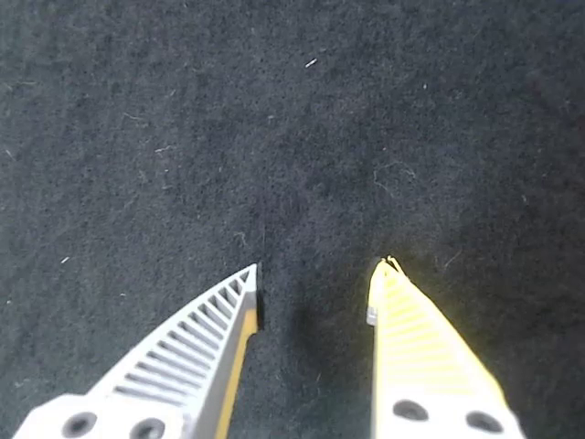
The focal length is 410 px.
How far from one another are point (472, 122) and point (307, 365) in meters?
0.095

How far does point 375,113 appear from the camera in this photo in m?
0.142

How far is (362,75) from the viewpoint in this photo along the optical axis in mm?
145

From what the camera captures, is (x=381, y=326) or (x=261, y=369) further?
(x=261, y=369)

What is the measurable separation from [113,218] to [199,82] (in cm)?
6.0

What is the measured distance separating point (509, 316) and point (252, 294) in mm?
78

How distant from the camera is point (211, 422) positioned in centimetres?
8.1

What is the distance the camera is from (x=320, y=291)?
0.448 ft

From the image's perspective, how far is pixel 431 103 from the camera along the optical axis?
0.455ft

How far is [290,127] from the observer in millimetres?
147

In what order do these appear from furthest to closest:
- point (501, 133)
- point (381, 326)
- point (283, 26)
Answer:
1. point (283, 26)
2. point (501, 133)
3. point (381, 326)

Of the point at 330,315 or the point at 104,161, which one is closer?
the point at 330,315

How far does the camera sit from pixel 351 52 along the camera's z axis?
0.147 meters

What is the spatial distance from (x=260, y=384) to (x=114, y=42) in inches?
5.55

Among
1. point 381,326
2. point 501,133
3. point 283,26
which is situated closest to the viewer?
point 381,326

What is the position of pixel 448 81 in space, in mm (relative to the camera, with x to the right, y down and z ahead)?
(55, -44, 139)

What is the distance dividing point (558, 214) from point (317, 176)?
0.245ft

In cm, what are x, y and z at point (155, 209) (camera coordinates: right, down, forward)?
(-4.6, -0.2, 15.2)

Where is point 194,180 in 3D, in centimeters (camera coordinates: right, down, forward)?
(-3.2, -1.2, 15.1)

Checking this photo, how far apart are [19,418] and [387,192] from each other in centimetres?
15.4

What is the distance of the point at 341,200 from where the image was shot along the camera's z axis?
0.140 meters

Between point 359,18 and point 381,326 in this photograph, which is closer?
point 381,326

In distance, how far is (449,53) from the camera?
0.140 meters
